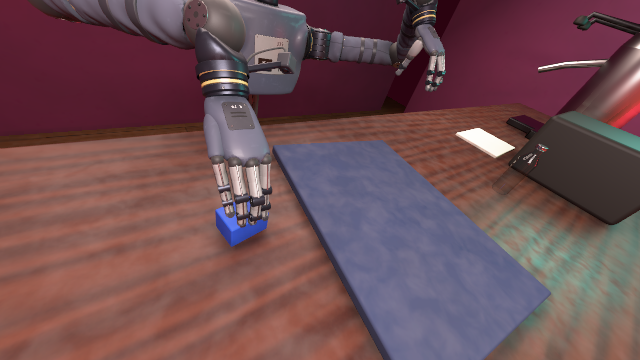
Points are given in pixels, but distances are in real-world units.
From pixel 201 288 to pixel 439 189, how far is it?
0.73 meters

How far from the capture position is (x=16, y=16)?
5.102 feet

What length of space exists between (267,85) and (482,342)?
35.14 inches

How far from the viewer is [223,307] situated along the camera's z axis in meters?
0.35

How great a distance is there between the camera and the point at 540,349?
429mm

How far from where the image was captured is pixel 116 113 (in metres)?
2.21

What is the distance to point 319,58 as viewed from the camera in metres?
0.91

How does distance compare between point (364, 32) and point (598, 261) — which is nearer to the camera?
point (598, 261)

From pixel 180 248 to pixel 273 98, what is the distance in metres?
2.97

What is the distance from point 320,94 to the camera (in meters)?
3.51

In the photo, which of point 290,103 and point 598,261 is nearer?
point 598,261

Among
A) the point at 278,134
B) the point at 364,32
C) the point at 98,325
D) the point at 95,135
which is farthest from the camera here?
the point at 364,32

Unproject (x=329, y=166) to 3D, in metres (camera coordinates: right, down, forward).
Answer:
(0.027, -0.039, 0.661)

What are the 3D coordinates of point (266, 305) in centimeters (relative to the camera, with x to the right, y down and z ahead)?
(-8.6, 20.1, 37.0)

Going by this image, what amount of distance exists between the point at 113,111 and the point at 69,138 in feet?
1.34

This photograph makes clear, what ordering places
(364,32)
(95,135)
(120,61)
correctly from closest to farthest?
(120,61)
(95,135)
(364,32)

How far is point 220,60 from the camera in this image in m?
0.28

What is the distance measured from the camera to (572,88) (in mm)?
2503

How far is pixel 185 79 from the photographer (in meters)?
2.36

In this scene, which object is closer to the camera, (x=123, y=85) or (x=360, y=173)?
(x=360, y=173)

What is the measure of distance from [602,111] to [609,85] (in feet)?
0.46

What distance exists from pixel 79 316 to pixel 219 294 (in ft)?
0.56

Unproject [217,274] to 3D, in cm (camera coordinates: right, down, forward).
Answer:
(-17.2, 15.9, 38.7)
